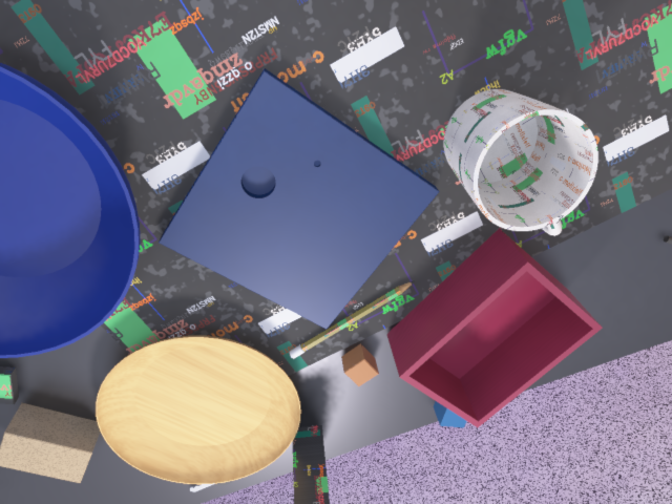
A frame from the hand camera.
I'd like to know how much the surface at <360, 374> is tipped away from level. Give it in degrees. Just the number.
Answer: 0
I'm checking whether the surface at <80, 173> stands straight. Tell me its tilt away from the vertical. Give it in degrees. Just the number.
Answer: 90
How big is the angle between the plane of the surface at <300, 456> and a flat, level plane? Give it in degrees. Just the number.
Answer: 90
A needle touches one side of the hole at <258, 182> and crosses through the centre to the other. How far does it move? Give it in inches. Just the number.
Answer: 1.1
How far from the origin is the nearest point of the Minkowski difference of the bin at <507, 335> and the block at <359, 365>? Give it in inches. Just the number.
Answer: 1.0
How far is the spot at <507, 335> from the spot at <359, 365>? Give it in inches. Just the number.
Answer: 6.1
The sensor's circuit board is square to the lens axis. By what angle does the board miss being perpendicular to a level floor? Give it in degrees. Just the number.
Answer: 61
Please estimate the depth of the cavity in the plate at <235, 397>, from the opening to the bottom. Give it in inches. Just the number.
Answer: 1.0
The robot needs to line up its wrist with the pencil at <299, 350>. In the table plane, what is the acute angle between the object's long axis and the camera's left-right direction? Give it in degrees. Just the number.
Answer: 34
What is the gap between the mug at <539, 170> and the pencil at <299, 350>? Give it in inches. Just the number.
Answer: 4.1
